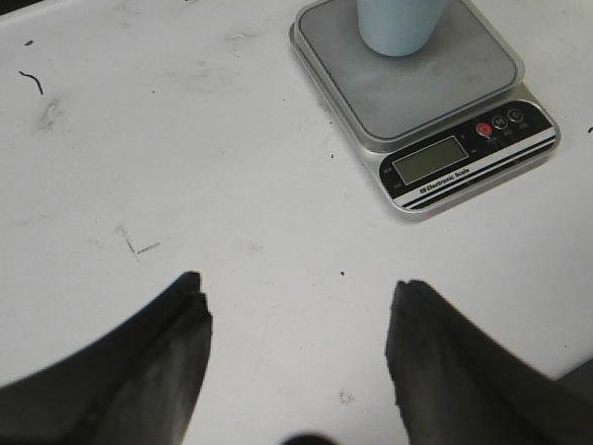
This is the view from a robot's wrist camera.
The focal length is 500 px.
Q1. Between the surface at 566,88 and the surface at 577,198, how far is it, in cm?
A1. 10.3 cm

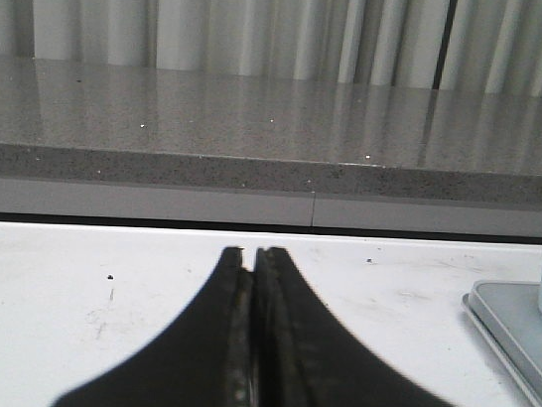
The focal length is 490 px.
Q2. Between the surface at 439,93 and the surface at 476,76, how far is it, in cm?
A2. 15.7 cm

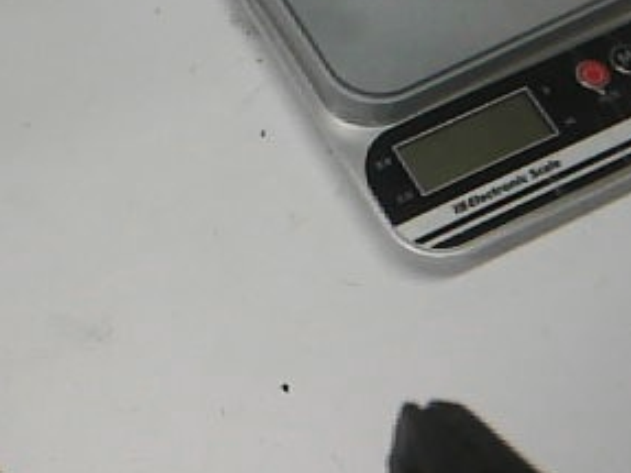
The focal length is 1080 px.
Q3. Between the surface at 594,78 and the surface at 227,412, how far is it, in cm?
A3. 17.4 cm

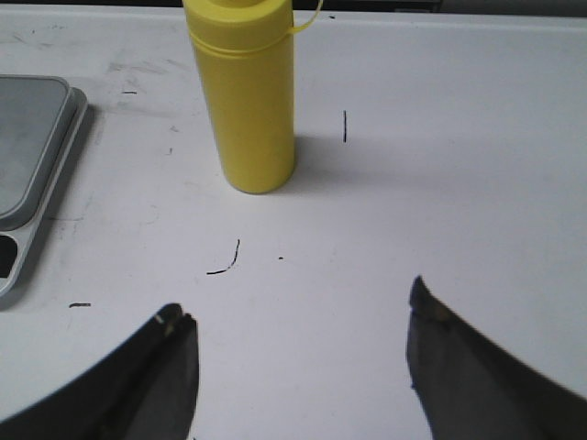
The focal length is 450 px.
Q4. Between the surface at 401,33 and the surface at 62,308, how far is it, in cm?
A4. 41.1 cm

